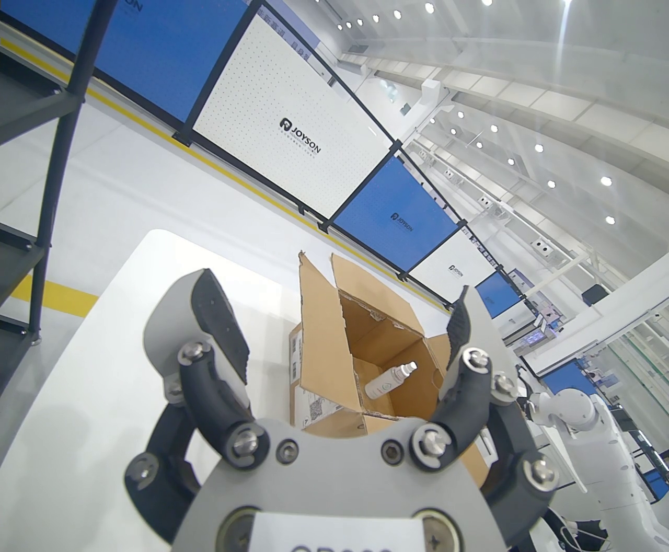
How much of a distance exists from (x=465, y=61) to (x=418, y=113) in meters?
1.594

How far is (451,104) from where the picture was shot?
22.849 ft

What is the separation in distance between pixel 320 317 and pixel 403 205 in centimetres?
266.3

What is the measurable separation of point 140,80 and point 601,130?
6.802m

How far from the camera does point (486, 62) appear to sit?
556.6cm

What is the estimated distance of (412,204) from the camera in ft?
9.125

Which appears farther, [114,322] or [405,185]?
[405,185]

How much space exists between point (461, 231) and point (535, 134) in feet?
15.939

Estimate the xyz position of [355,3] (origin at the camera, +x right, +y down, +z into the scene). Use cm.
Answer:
(48.2, -848.7, 716.1)

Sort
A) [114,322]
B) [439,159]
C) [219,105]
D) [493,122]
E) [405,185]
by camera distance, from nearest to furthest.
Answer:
[114,322] < [219,105] < [405,185] < [493,122] < [439,159]

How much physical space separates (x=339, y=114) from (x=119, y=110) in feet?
5.315

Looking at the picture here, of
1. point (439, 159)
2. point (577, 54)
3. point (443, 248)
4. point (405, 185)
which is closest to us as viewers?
point (405, 185)

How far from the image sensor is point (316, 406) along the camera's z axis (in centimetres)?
36.3

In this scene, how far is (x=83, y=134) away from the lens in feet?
4.158

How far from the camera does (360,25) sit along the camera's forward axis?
7.695m

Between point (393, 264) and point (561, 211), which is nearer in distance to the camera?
point (393, 264)

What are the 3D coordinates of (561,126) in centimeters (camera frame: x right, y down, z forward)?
(475.2, -322.6, 496.0)

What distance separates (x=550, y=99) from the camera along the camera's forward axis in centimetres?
484.4

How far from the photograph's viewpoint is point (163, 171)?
155.4 cm

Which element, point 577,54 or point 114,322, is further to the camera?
point 577,54

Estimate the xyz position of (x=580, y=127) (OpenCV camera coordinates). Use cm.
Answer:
(464.3, -287.2, 436.9)

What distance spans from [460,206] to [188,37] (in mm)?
7507

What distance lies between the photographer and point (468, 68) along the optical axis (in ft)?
19.531
